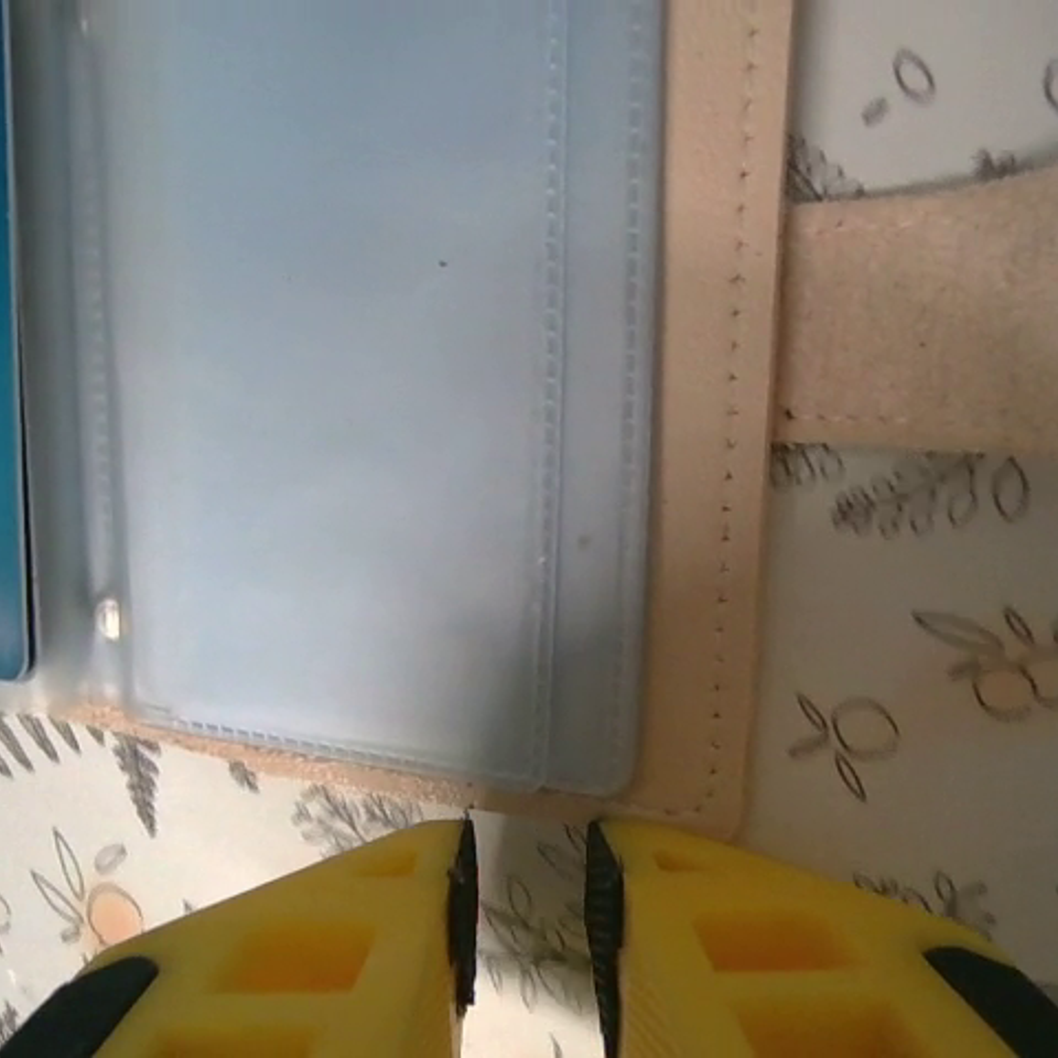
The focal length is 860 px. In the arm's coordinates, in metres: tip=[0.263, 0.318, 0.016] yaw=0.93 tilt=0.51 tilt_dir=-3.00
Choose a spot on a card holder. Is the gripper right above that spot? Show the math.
Card holder: at (708, 441)
Where the gripper would land: (546, 845)
Offset right in the picture ≈ 0.019 m
Offset up in the picture ≈ 0.044 m
Picture right, in the arm's axes = (cos(yaw), sin(yaw)) = (cos(0.93), sin(0.93)) = (0.598, 0.802)
Picture up, in the arm's axes = (-sin(yaw), cos(yaw)) = (-0.802, 0.598)
Move = offset right × picture right + offset up × picture up = 0.019 × (0.598, 0.802) + 0.044 × (-0.802, 0.598) = (-0.024, 0.042) m
Target = tip + move = (0.263, 0.318) + (-0.024, 0.042) = (0.239, 0.360) m
Distance to move = √((-0.024)² + 0.042²) = 0.048 m
Lined up (within 0.02 m)? 0.048 ≥ 0.02, so no
